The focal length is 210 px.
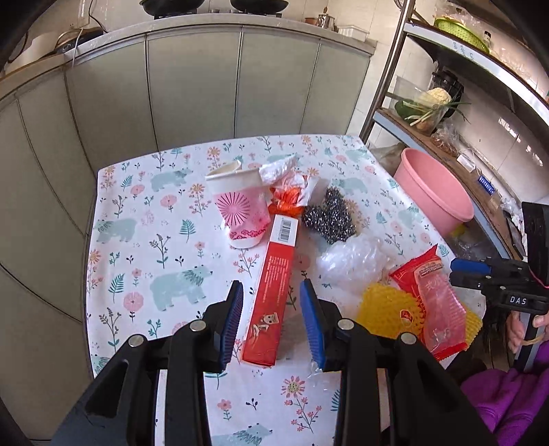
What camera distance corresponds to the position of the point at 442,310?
163 mm

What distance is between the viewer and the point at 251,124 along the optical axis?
3.227 ft

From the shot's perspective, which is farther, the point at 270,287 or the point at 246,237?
the point at 246,237

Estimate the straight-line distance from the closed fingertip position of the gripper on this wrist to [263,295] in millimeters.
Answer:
28

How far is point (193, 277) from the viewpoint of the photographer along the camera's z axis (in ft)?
0.641

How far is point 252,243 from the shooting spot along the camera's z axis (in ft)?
0.726

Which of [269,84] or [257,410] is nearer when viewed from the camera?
[257,410]

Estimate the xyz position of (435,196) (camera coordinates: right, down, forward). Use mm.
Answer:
(295, -67, 295)

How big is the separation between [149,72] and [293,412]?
1.034 metres

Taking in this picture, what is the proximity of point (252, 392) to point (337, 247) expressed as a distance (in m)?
0.148

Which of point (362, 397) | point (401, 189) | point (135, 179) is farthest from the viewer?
point (401, 189)

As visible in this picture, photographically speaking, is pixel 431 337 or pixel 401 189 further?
pixel 401 189

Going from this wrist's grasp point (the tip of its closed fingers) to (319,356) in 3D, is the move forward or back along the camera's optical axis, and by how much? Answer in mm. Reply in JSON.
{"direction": "back", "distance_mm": 60}

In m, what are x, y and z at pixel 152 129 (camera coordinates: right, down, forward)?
(-0.547, -0.472, 0.765)

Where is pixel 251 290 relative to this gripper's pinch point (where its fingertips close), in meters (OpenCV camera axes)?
(-0.021, 0.020, 0.067)

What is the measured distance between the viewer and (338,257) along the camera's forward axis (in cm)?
18.0

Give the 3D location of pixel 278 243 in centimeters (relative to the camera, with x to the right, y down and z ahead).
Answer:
(0.5, 0.9, 18.6)

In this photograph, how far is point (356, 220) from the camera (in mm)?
277

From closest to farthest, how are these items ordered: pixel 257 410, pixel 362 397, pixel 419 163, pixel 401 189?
pixel 362 397 < pixel 257 410 < pixel 401 189 < pixel 419 163

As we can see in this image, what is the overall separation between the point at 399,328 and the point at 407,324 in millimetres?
11

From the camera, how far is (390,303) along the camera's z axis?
0.160 meters

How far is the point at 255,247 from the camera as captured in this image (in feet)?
0.749

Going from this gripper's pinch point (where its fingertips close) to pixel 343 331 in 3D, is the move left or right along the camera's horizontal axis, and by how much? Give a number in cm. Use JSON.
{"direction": "right", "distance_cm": 2.9}

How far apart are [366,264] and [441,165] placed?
1.541 feet

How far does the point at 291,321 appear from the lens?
0.600 ft

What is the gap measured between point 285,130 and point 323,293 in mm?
1093

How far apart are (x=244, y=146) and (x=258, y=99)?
29.33 inches
